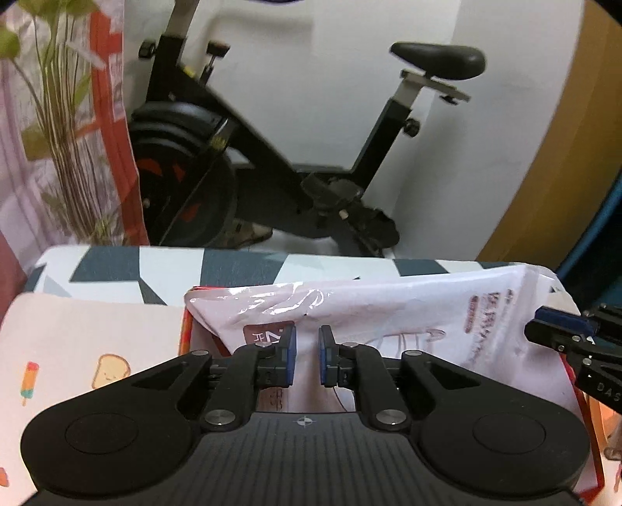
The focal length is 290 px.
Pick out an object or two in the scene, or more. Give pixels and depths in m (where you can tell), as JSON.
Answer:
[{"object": "red box", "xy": [185, 331], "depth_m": 0.147}, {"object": "potted plant", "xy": [65, 155]}, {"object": "black exercise bike", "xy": [271, 175], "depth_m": 0.744}]

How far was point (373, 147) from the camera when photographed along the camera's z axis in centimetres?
70.3

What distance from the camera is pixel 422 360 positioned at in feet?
0.283

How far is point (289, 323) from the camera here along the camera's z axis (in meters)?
0.151

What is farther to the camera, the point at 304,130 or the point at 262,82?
the point at 304,130

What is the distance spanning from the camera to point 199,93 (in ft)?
1.847

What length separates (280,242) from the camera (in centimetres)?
104.8

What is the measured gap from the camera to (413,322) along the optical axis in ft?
0.586

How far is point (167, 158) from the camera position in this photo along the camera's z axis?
64.9 centimetres

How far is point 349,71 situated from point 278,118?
0.932 ft

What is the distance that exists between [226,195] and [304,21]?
0.591m

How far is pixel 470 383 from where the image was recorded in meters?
0.068

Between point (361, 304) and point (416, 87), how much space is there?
659 millimetres

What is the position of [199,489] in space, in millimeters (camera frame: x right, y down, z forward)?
(-18, 39, 36)

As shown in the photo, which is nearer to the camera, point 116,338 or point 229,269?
point 116,338

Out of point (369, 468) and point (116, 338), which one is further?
point (116, 338)

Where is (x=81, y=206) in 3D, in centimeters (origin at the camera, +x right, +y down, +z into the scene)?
(-39.3, -9.6, 39.0)

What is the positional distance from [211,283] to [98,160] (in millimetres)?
352
